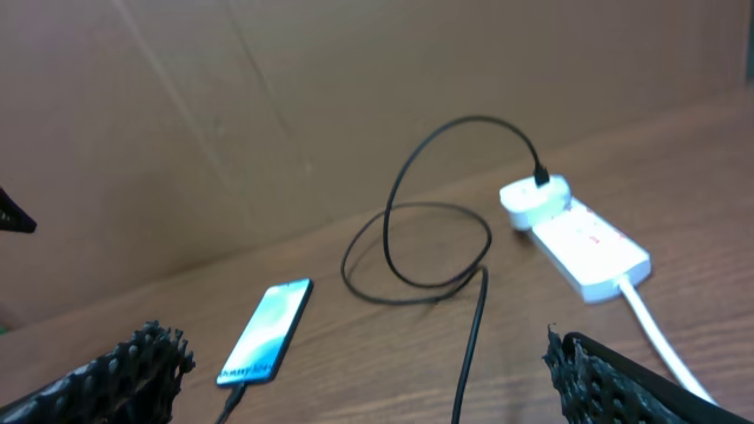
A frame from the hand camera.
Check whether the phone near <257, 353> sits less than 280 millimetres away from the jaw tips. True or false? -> false
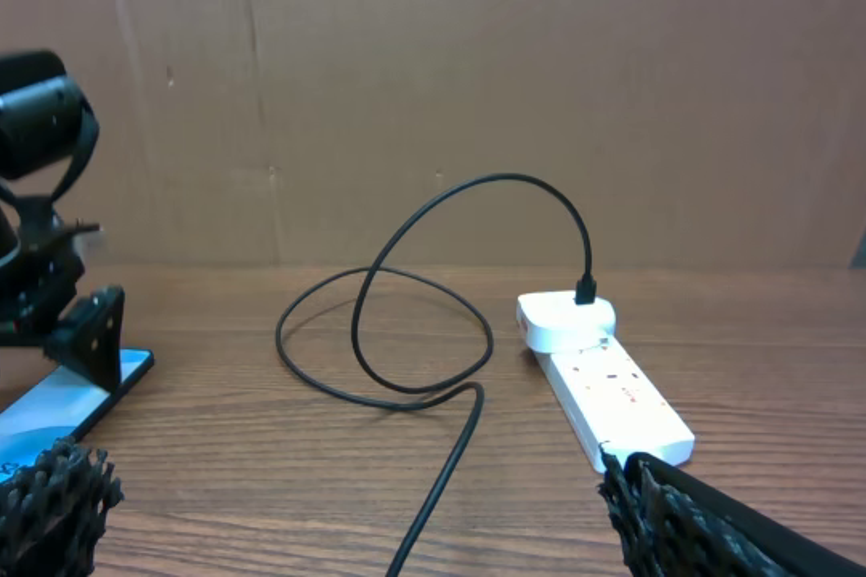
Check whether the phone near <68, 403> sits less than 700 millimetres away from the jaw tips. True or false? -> true
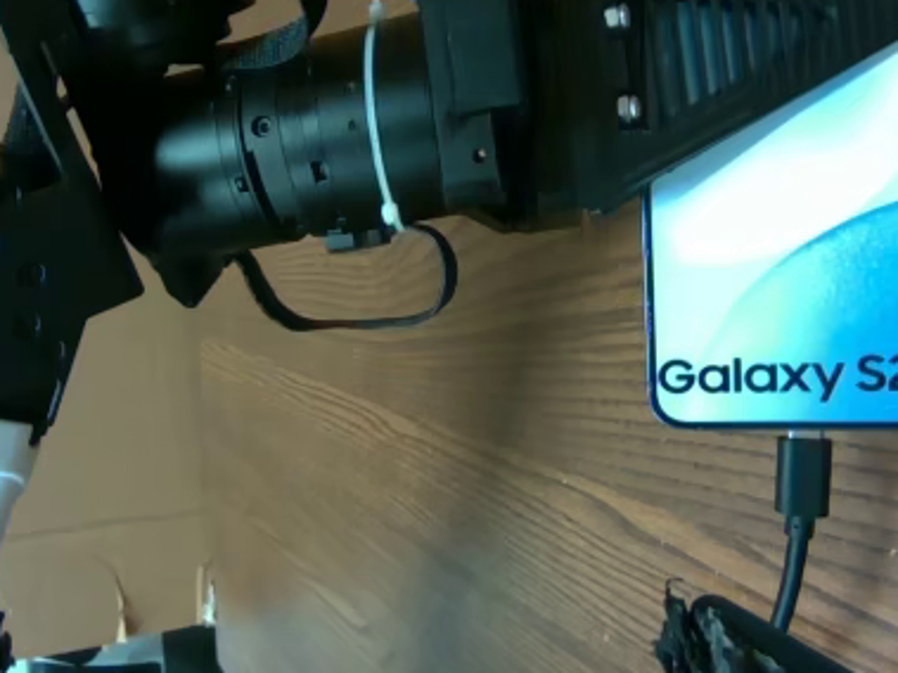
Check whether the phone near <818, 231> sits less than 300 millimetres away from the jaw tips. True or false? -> true
